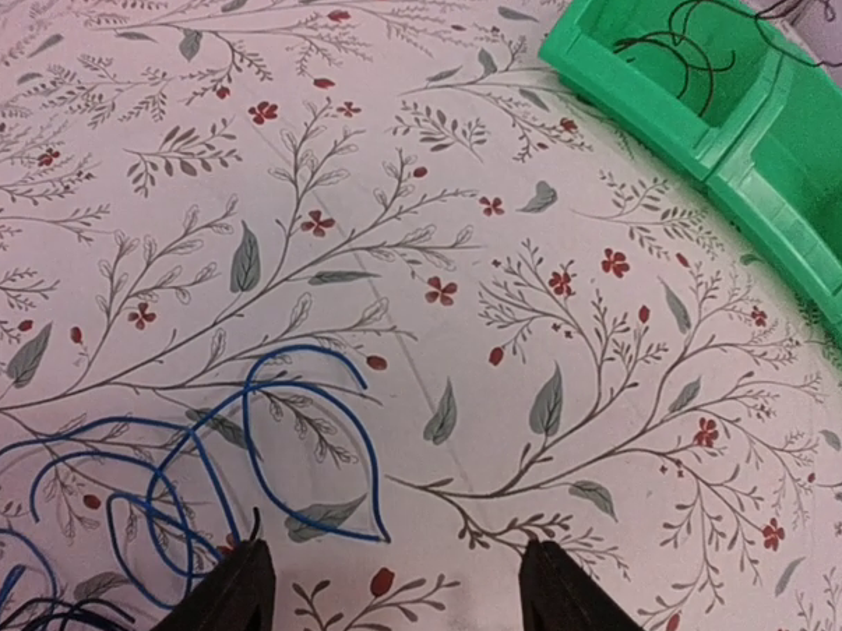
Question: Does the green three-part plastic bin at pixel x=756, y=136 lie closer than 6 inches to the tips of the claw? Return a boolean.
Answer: false

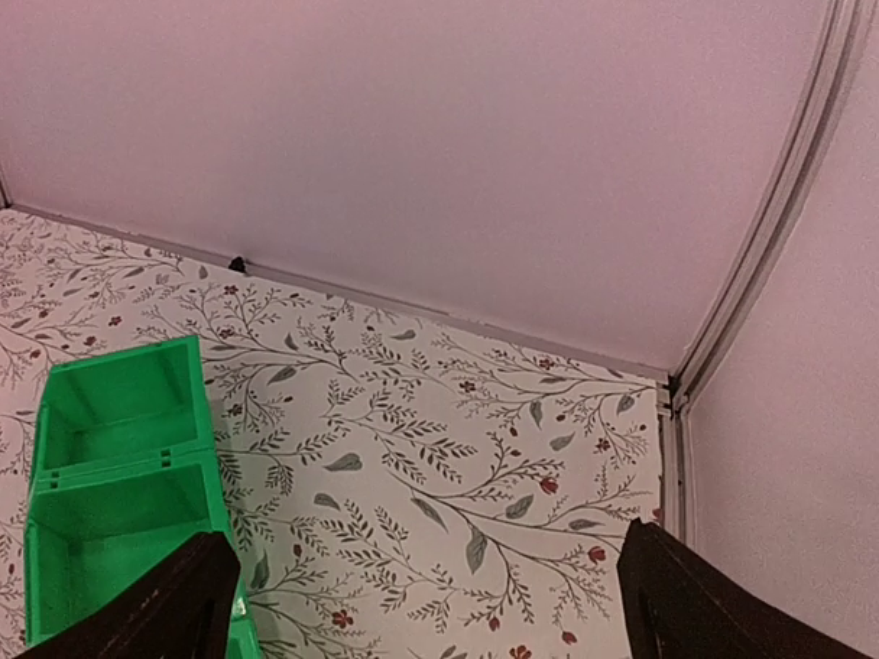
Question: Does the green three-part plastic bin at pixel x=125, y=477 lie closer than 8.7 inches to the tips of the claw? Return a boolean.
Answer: false

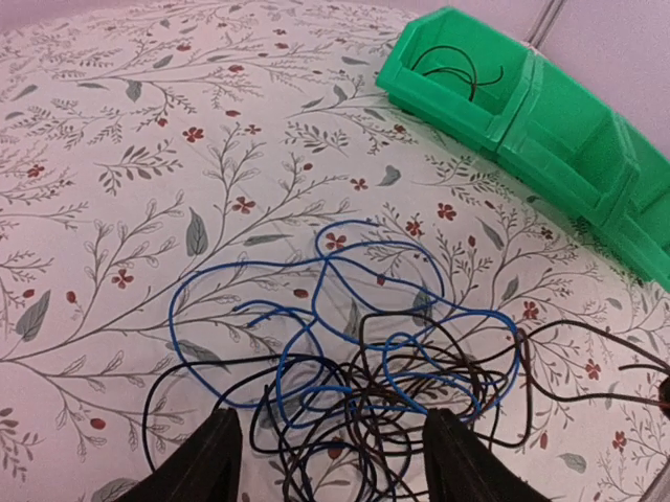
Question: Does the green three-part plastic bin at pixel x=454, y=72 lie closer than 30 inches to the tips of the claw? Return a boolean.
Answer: true

